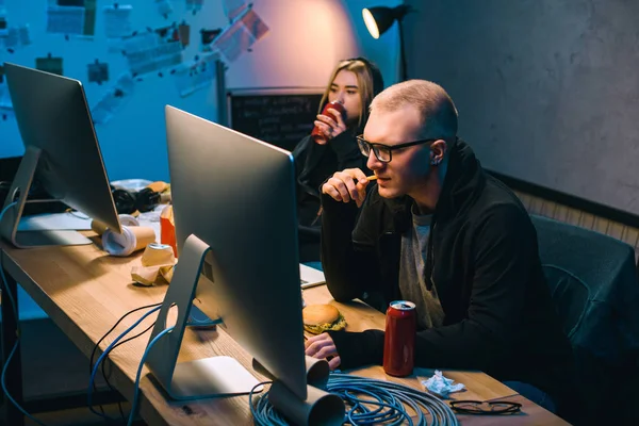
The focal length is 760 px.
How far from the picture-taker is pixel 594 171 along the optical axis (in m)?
3.03

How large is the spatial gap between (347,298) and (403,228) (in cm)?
23

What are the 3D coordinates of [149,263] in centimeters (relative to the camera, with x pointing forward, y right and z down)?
(206, -46, 14)

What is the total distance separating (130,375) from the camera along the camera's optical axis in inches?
58.2

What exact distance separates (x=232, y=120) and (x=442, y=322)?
2.37 m

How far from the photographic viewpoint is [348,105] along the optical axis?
10.5ft

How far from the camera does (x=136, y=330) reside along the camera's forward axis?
168cm

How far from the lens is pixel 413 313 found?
58.4 inches

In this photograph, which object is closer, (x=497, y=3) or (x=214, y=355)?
(x=214, y=355)

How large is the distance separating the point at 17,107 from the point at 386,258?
1277 millimetres

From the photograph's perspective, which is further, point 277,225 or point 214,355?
point 214,355

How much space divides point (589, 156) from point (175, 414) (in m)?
2.25

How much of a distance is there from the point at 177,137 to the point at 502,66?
2.39 m

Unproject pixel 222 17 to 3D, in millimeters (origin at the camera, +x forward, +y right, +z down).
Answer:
(3842, -494, -991)

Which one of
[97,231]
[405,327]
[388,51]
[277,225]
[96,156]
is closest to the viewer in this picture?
[277,225]

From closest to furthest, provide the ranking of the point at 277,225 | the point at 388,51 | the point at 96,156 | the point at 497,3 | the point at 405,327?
1. the point at 277,225
2. the point at 405,327
3. the point at 96,156
4. the point at 497,3
5. the point at 388,51

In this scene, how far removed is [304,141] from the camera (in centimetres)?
344

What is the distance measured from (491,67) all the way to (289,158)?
107 inches

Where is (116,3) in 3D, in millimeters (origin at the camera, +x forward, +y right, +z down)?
(3580, -959, -989)

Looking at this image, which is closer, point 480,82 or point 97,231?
point 97,231

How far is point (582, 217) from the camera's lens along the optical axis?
10.2 ft

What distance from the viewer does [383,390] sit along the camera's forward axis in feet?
4.65

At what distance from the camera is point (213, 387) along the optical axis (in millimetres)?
1437
